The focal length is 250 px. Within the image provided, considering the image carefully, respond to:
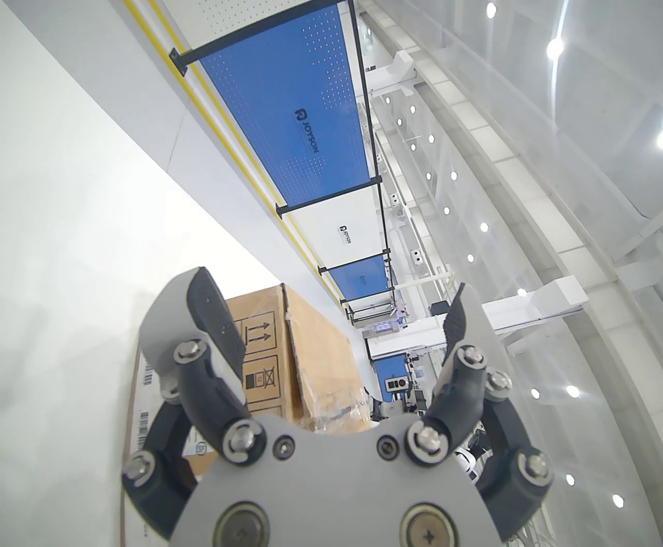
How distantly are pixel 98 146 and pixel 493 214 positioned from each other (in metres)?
6.849

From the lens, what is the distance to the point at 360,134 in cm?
205.1

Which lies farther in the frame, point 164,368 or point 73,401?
point 73,401

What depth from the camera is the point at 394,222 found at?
6.703 m

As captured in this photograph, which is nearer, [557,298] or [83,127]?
[83,127]

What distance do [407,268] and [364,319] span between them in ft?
6.960

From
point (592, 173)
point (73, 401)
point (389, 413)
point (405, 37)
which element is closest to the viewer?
point (73, 401)

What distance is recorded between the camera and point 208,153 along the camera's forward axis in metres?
1.665

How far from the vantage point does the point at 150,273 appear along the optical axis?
281mm

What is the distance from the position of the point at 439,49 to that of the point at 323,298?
6833 mm

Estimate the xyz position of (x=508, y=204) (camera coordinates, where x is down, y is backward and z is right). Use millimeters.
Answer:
(-1556, -5408, 3863)

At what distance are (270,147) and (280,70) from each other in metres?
0.564

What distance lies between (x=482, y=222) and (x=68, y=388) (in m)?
7.075

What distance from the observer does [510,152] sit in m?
5.296

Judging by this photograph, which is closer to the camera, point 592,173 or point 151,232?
point 151,232

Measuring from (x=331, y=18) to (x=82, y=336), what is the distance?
2.038m

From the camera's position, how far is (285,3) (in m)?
1.346

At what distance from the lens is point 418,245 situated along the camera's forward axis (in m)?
6.771

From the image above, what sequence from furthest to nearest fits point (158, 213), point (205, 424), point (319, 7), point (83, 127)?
point (319, 7), point (158, 213), point (83, 127), point (205, 424)

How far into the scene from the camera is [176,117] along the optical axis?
1.421 metres

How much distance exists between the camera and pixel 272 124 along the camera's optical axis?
190.1 cm

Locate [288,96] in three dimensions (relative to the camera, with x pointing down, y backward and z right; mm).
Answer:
(-1291, -1751, -344)

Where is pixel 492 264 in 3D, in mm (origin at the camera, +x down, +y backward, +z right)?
(-205, -5630, 3612)
